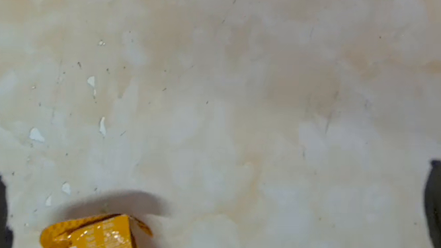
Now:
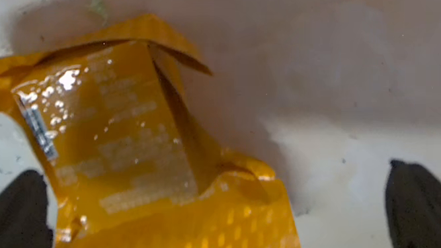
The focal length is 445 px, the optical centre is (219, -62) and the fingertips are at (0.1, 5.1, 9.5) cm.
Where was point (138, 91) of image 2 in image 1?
[120, 241]
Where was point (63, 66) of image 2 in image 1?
[90, 226]
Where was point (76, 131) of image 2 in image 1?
out of view
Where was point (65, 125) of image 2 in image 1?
out of view
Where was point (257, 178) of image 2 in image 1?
out of view
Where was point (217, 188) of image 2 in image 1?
out of view
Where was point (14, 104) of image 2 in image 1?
[65, 245]
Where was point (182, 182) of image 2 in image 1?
out of view
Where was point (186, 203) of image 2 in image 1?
out of view
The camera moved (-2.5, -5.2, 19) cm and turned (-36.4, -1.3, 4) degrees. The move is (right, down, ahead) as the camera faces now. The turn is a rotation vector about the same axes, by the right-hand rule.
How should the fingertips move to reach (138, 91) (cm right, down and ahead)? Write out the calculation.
Same point in image 1: (120, 241)
Lens distortion: small, but non-square pixels can throw off triangulation
Estimated depth ~ 10.7 cm
Right of the camera ~ -2.0 cm
Down from the camera ~ 3.4 cm
Offset = (right, down, depth) - fingertips = (-2.0, 3.4, 10.7) - (0.1, 5.1, 9.5) = (-2.1, -1.7, 1.2) cm
Is that point where the fingertips would close? no
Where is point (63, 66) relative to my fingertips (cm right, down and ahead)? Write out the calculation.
Same point in image 1: (90, 226)
Lens distortion: small, but non-square pixels can throw off triangulation
Estimated depth ~ 10.6 cm
Right of the camera ~ -3.7 cm
Down from the camera ~ 2.8 cm
Offset = (right, down, depth) - fingertips = (-3.7, 2.8, 10.6) - (0.1, 5.1, 9.5) = (-3.8, -2.3, 1.1) cm
Is that point where the fingertips would close? no
